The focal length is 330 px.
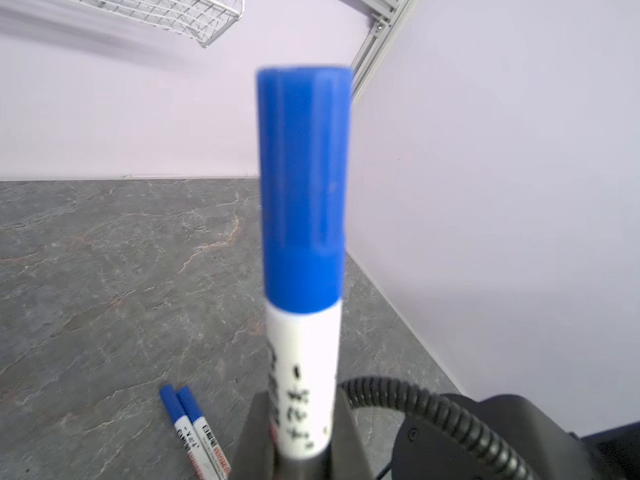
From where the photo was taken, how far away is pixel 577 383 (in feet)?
1.864

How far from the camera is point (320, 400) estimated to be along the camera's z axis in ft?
0.216

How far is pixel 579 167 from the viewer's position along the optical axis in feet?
1.759

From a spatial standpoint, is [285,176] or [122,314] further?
[122,314]

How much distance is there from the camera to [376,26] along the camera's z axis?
68.2 centimetres

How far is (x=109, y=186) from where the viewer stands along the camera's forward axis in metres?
0.482

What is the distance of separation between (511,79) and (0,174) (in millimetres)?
774

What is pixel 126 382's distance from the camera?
331mm

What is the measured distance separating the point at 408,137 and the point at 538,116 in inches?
8.41

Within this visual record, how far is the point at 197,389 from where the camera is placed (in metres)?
0.366

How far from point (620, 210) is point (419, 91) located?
0.363 meters

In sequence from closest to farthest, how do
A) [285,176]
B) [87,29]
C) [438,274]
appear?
[285,176] → [87,29] → [438,274]

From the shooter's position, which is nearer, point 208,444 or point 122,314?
point 208,444

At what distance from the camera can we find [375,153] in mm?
738

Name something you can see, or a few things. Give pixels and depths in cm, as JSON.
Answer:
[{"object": "capped pen", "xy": [302, 372], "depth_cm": 6.2}]

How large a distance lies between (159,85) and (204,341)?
352 millimetres

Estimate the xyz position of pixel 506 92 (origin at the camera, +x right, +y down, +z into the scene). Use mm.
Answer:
(310, -234, 581)

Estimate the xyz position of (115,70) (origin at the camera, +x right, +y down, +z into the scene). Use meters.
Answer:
(-0.275, -0.213, 0.416)
